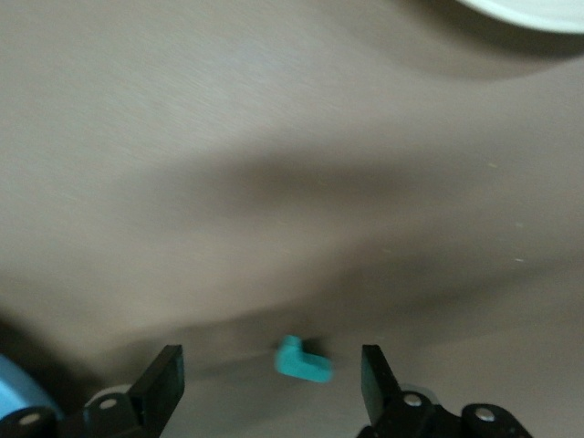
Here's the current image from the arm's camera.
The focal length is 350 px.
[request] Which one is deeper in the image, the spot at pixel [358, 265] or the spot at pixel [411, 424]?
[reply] the spot at pixel [358, 265]
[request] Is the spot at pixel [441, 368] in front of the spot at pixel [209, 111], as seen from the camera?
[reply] no
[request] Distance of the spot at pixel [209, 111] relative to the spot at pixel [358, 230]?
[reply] approximately 8.2 cm
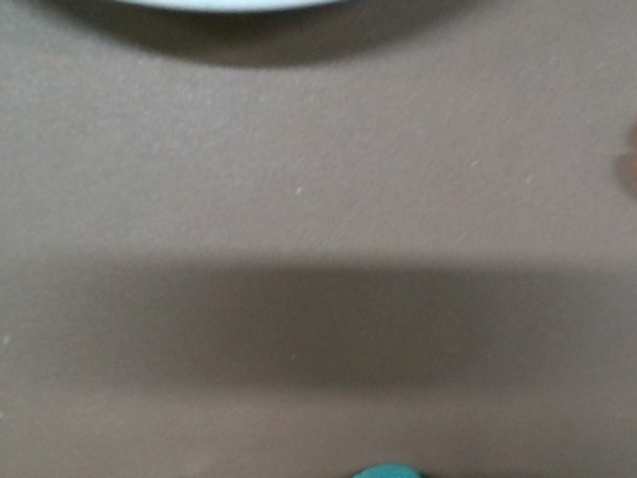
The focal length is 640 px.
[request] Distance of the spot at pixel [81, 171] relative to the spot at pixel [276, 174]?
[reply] approximately 4.4 cm
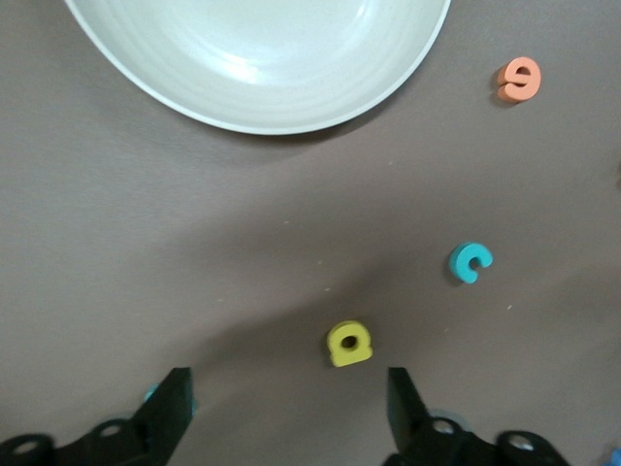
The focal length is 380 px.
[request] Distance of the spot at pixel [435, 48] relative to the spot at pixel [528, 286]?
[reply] approximately 16.9 cm
